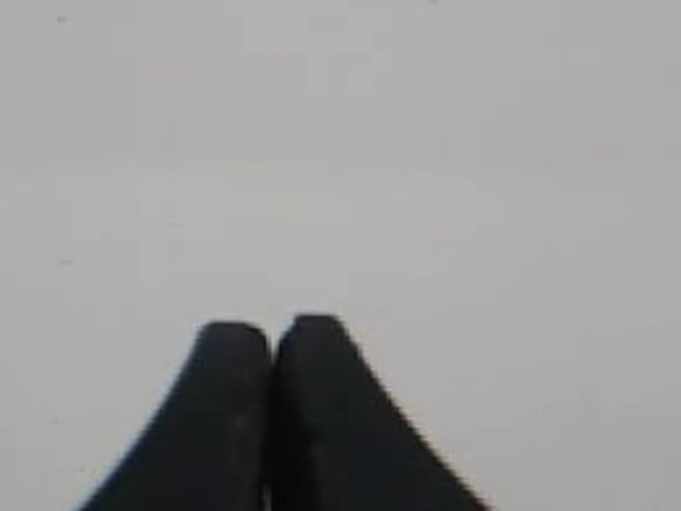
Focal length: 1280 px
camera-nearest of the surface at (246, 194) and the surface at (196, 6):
surface at (246, 194)
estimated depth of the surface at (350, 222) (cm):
43.2
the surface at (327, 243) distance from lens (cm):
42.3
